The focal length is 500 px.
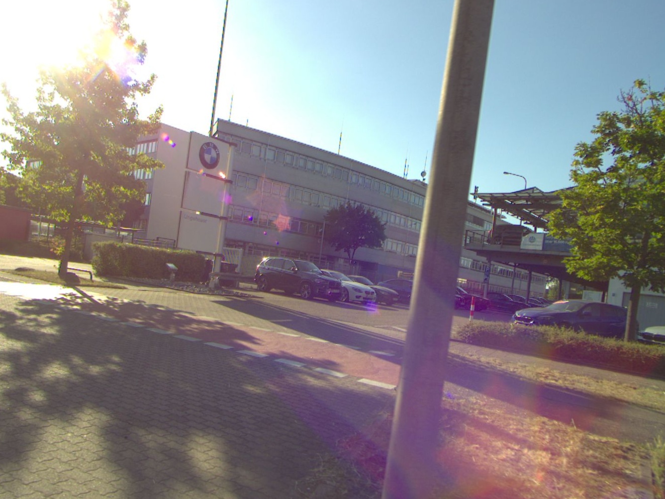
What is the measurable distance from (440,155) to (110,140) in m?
14.9

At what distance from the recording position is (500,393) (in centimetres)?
721

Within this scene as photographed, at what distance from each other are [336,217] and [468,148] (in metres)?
55.4

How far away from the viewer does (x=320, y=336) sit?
414 inches

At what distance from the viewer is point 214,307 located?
1384 cm

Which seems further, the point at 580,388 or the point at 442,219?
the point at 580,388

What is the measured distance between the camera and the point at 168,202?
70.1 meters

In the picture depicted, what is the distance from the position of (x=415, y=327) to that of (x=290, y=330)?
873 centimetres

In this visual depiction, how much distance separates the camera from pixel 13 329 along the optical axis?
7.34 m

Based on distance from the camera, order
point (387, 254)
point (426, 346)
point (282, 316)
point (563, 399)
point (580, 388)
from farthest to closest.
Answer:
point (387, 254) → point (282, 316) → point (580, 388) → point (563, 399) → point (426, 346)

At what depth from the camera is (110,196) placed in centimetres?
1617

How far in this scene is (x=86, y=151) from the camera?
15618 mm

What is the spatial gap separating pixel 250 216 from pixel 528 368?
159 feet

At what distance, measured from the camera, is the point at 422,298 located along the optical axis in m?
2.49

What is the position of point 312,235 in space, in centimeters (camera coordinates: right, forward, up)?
(-248, 6036, 164)

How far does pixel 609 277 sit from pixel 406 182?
59720 mm

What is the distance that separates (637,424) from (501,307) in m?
34.9

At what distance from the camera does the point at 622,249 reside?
527 inches

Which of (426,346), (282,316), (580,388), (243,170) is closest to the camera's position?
(426,346)

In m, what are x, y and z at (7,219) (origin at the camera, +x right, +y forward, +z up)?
(-21.44, 31.61, 1.93)

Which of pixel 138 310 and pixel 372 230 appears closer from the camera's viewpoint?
pixel 138 310

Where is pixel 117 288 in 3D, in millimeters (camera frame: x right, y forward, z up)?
(-6784, 15201, -1190)
